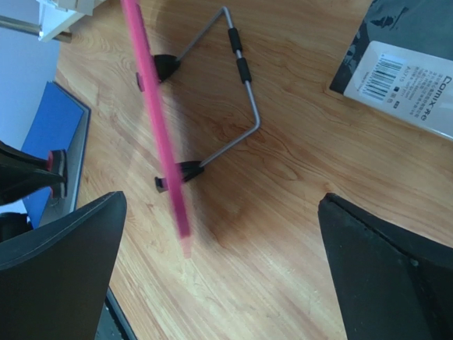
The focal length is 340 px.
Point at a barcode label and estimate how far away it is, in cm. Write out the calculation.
Position in the image: (424, 91)
Endpoints: (406, 121), (431, 55)
Apparent span = sqrt((431 - 406)^2 + (121 - 55)^2) = 71 px
Real span ≈ 4.3 cm
Distance from the camera = focal length * real span / apparent span = 340 * 4.3 / 71 = 20.6 cm
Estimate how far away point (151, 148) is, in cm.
49.7
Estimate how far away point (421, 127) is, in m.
0.21
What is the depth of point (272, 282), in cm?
32.0
